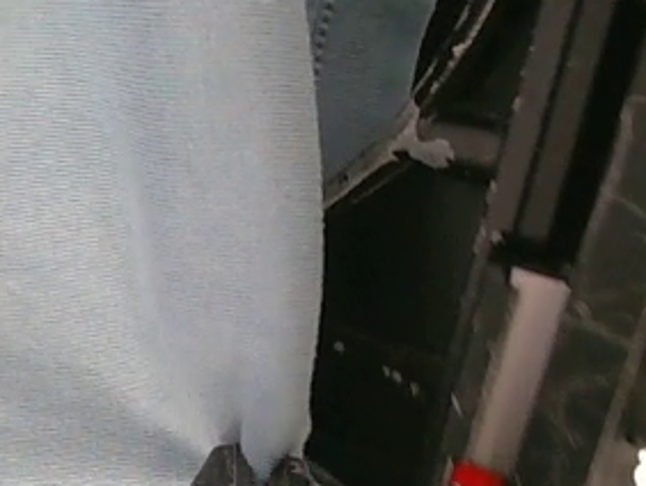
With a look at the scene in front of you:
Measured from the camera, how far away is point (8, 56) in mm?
167

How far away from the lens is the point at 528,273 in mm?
121

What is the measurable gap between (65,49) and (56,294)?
0.049 meters

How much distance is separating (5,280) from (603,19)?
0.401 feet

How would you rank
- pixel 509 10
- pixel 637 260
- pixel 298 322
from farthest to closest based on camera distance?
pixel 298 322 > pixel 509 10 > pixel 637 260

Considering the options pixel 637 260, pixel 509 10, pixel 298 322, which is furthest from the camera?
pixel 298 322

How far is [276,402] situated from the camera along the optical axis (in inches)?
5.89

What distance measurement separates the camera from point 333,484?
0.501 feet

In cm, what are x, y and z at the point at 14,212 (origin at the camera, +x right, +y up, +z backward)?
(-6.1, 0.6, -17.5)

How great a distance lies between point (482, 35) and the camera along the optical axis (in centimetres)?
13.3

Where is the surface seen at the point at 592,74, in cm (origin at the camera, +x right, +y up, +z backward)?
(3.4, 2.1, -12.0)

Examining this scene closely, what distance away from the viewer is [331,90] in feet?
0.599

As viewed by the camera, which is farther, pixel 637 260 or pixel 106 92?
pixel 106 92

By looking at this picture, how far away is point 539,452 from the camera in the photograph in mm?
119

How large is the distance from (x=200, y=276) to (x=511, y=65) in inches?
2.69

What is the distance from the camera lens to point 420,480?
0.140 metres

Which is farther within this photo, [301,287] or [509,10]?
[301,287]

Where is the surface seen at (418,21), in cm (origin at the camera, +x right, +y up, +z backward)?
(1.8, 4.3, -18.3)

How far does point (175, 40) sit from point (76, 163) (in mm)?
32

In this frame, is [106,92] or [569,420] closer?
[569,420]

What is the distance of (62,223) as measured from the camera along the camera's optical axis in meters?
0.176
